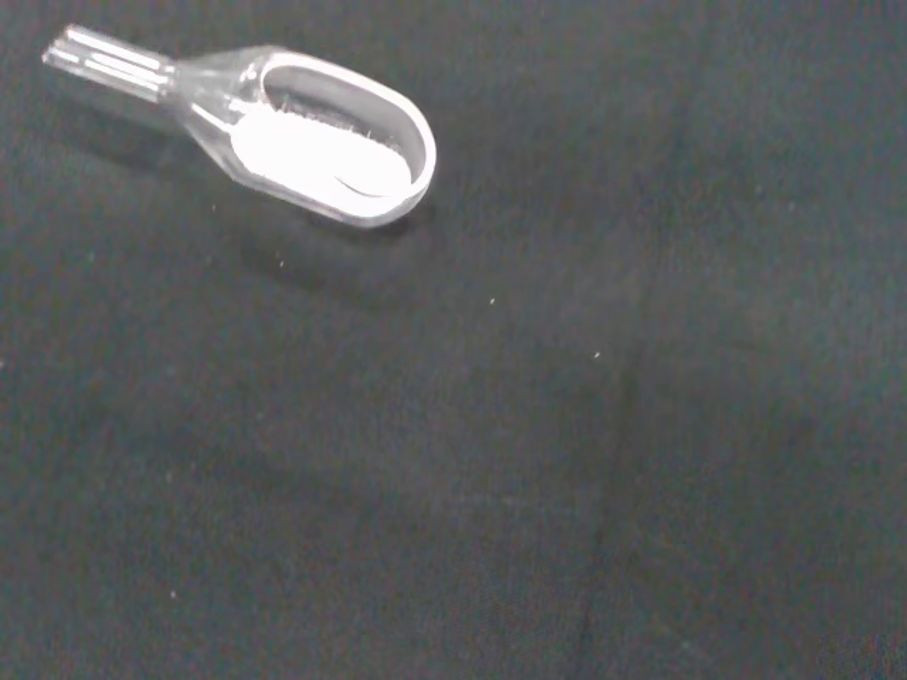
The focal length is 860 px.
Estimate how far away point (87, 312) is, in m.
0.209
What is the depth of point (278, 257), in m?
0.221
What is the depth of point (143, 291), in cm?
21.3
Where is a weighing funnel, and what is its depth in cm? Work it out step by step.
Location: (319, 135)
Endpoints: (56, 35), (432, 180)
Apparent span = √((432 − 56)² + (180 − 35)²) = 403 px
True span ≈ 10.9 cm
Depth = focal length × true span ÷ apparent span = 860 × 10.9 ÷ 403 = 23.3 cm
